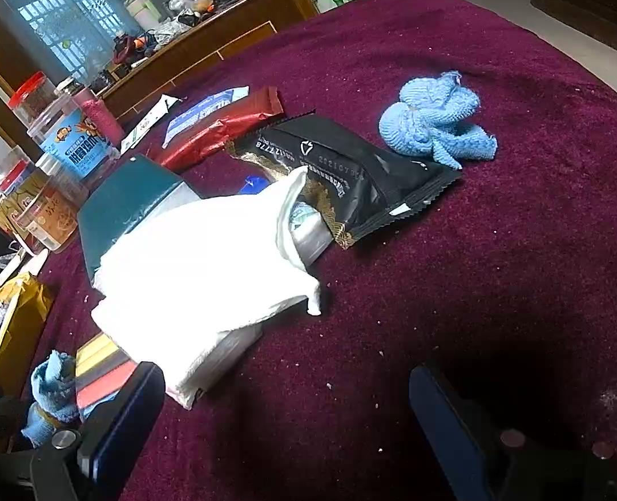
[request] Distance of the folded white cloth at (204, 273) relative to the black pouch at (358, 169) in inches? Tell me briefly.
[reply] The distance is about 3.3 in.
[request] Distance of the red pouch at (227, 127) relative to the light blue cloth at (432, 118) in inches? Tell me briefly.
[reply] The distance is about 8.7 in.
[request] Distance of point (71, 119) relative to point (52, 392) in inches? Tell me briefly.
[reply] The distance is about 18.9 in.
